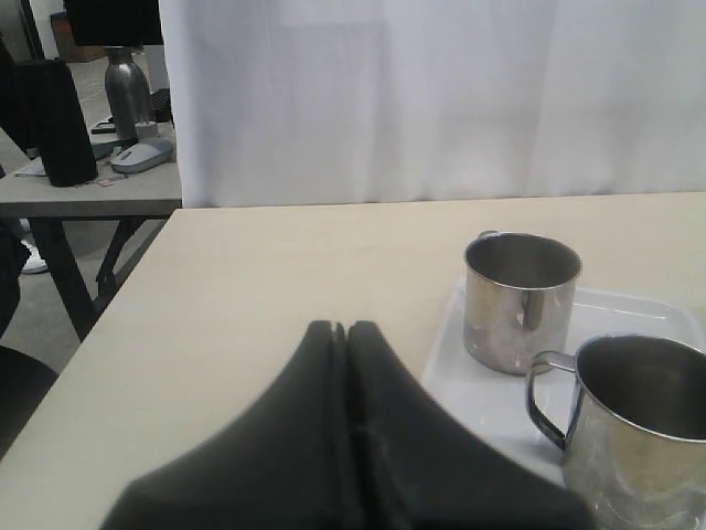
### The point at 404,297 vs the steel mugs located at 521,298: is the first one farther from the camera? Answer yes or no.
Yes

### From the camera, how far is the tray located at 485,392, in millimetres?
407 mm

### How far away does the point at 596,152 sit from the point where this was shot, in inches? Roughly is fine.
26 in

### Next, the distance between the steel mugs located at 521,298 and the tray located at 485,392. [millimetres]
76 mm

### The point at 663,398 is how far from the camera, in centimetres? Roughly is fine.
31 cm

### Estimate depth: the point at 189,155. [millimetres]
681 mm

